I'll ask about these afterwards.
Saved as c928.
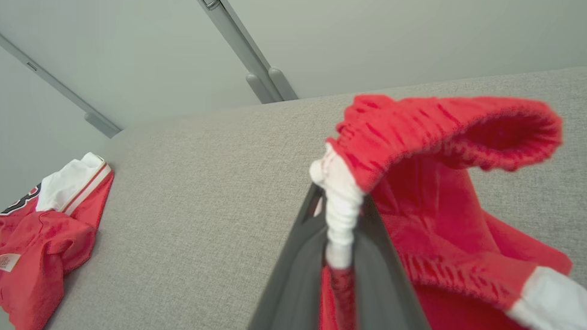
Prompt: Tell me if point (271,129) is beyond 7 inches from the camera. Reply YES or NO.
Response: YES

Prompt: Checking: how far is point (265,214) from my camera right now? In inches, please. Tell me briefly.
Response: I'd estimate 11.4 inches.

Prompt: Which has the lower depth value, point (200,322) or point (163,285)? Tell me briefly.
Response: Point (200,322) is closer to the camera.

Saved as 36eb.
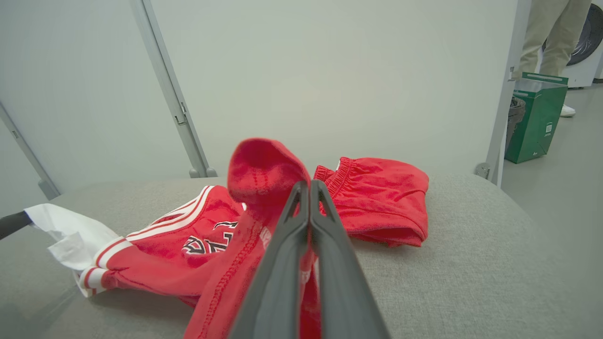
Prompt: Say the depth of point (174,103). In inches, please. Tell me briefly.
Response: The camera is 30.7 inches from point (174,103).

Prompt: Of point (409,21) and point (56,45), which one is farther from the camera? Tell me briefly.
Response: That would be point (56,45).

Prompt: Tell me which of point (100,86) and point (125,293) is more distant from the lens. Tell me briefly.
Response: Point (100,86), by depth.

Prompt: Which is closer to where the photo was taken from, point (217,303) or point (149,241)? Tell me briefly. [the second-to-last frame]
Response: Point (217,303) sits closer.

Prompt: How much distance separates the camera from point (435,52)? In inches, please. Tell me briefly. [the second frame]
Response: The depth is 22.1 inches.

